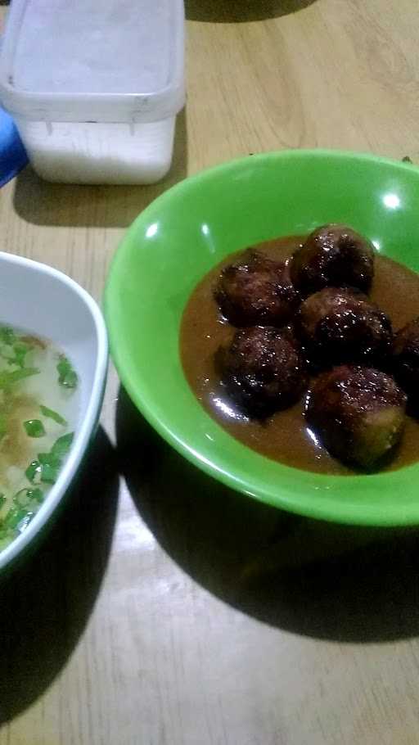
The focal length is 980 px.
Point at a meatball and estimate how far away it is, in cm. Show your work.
Location: (357, 414)
Opposite edges: (324, 372), (389, 454)
Size in pixels = √((389 - 324)² + (454 - 372)²) = 105 px
Real size ≈ 4.1 cm
Distance = focal length · real size / size in pixels = 980 · 4.1 / 105 = 38.3 cm
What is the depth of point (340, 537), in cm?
39.9
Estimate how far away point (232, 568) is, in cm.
39.2
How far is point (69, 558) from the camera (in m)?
0.391
